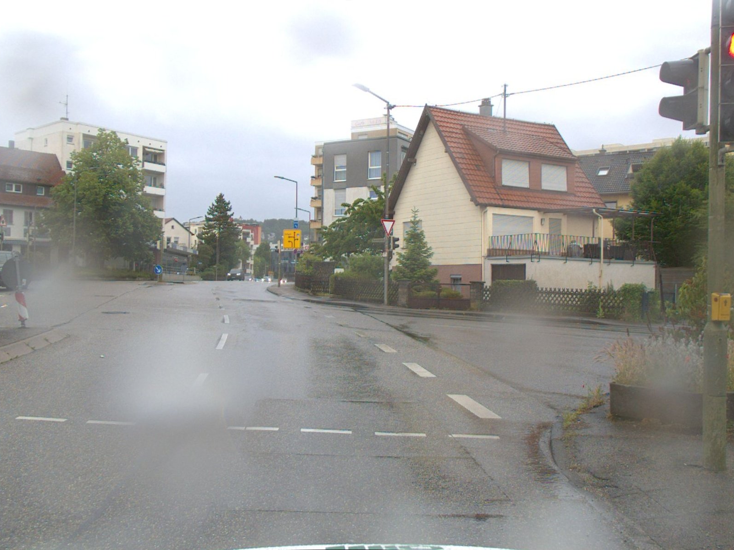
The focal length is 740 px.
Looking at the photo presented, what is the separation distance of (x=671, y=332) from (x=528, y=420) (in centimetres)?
187

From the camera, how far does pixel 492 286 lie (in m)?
29.4

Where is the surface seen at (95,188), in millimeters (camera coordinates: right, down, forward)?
(-25196, -7631, 68030)

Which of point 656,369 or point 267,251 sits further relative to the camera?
point 267,251

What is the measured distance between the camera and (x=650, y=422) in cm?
710

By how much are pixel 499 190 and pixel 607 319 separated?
1085 centimetres

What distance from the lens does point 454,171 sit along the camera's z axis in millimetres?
34689

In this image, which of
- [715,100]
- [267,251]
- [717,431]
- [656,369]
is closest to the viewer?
[715,100]

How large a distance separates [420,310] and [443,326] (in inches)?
321

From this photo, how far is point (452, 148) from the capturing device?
34.3m

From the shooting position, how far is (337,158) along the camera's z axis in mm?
64864

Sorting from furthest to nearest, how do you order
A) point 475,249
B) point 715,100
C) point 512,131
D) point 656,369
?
point 512,131, point 475,249, point 656,369, point 715,100

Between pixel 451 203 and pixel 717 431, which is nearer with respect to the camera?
pixel 717 431

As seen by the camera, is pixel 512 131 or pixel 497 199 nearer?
pixel 497 199

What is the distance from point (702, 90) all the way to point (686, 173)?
123 feet

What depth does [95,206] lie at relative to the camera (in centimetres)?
6935

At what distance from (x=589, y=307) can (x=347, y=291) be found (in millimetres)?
11711

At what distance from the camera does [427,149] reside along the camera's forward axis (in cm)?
3662

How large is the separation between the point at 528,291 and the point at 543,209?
7536mm

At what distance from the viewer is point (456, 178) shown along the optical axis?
34566mm

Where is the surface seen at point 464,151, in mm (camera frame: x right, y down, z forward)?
(4551, -5520, 34748)

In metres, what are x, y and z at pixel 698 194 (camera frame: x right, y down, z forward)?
(17.30, -4.03, 39.14)

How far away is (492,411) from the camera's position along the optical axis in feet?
27.3
